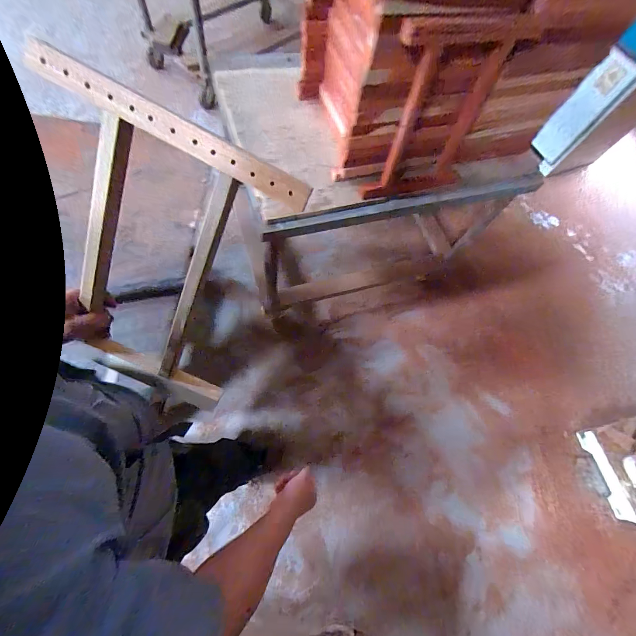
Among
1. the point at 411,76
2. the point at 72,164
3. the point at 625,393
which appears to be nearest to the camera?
the point at 72,164

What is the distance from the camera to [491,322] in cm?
167.0

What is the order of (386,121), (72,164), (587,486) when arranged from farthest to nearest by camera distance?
(587,486) > (386,121) > (72,164)

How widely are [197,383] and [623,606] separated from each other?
197.9cm

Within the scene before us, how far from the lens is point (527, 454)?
135.2cm

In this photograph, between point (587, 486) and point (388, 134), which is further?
point (587, 486)

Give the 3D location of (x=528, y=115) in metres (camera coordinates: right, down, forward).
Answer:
(0.586, -0.562, 0.849)

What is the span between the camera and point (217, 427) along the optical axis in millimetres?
1235

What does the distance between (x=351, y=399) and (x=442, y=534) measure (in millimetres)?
586

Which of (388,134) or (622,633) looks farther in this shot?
(622,633)

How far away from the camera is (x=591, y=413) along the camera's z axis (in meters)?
1.46

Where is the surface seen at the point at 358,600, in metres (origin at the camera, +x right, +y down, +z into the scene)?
(0.150, 1.040, 1.125)

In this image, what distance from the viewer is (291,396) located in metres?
1.36

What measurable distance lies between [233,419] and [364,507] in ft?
2.06

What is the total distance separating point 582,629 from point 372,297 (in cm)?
157.5

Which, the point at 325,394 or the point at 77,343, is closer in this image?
the point at 77,343

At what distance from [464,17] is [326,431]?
51.82 inches

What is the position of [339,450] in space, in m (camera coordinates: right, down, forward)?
(0.090, 0.561, 1.294)

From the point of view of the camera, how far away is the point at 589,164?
201.8cm

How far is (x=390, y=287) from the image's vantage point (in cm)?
152.7

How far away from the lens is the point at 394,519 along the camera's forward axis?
1.17m

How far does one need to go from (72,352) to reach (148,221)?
1.342ft

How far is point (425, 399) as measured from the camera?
1.37 meters
